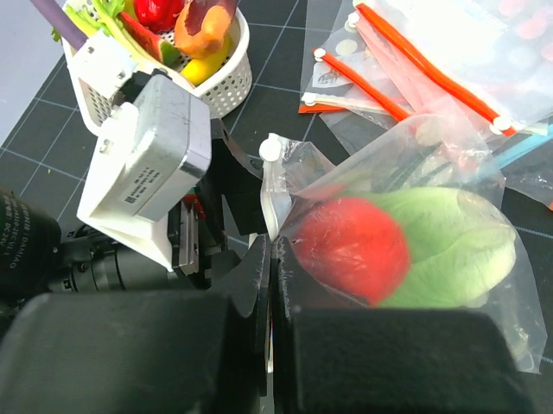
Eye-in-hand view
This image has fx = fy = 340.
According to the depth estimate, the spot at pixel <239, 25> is 40.5 centimetres from the camera.
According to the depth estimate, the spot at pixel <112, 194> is 12.2 centimetres from the camera.
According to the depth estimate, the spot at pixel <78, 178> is 51.1 centimetres from the camera.
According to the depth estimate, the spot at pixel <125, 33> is 48.9 centimetres from the camera.
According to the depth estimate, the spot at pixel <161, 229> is 15.1 centimetres from the camera.
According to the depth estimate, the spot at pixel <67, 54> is 48.4 centimetres from the camera.
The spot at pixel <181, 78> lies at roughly 42.9 centimetres from the camera.
